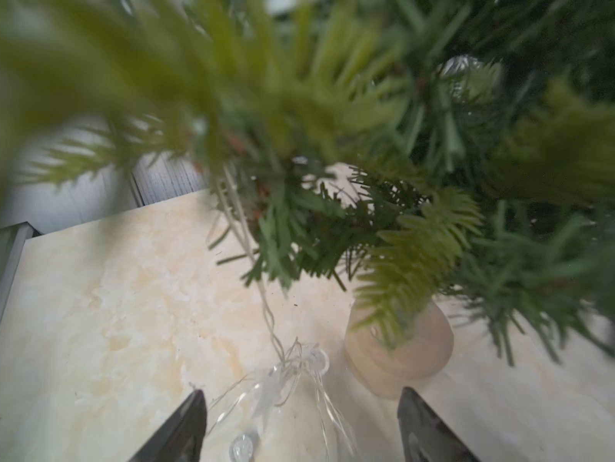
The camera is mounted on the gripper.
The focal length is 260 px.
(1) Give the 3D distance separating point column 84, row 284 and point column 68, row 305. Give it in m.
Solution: Around 0.024 meters
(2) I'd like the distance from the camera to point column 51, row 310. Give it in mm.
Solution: Around 256 millimeters
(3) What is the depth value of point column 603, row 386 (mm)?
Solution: Around 209 millimeters
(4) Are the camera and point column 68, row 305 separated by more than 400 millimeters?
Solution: No
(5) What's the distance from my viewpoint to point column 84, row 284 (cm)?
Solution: Around 27.7 centimeters
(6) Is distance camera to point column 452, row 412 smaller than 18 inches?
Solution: Yes
